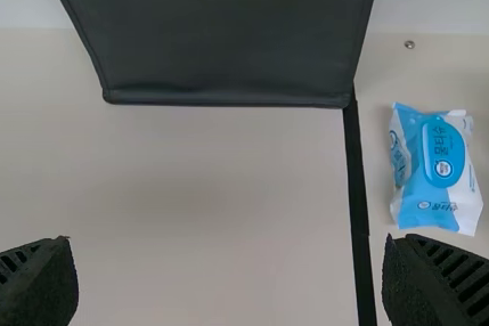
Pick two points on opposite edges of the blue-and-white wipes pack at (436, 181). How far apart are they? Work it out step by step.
Actual size ≈ 12.1 cm
Edges: (436, 113), (436, 226)
Apparent size = 226 - 113 = 113 px
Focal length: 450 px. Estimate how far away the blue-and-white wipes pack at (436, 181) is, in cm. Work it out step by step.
Depth = focal length × actual size / apparent size = 450 × 12.1 / 113 = 48.2 cm
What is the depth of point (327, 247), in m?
0.467
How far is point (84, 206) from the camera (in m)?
0.484
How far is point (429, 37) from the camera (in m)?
0.598
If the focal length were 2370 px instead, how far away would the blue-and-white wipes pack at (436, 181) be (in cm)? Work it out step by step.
Depth = focal length × actual size / apparent size = 2370 × 12.1 / 113 = 253.8 cm
